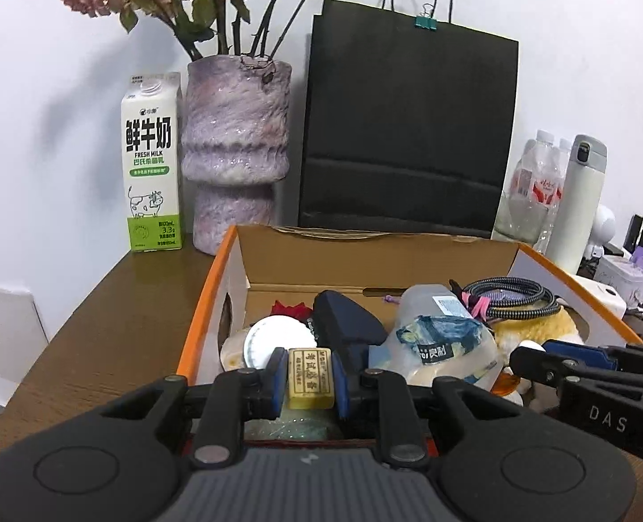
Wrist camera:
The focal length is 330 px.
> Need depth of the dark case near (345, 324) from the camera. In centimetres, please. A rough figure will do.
about 20 cm
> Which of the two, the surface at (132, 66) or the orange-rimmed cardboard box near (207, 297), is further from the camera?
the surface at (132, 66)
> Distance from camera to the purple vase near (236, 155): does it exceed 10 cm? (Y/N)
Y
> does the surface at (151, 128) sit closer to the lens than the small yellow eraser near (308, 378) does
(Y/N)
N
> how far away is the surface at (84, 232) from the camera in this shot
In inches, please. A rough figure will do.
about 19 in
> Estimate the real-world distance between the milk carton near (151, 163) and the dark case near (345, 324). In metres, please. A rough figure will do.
about 0.31 m
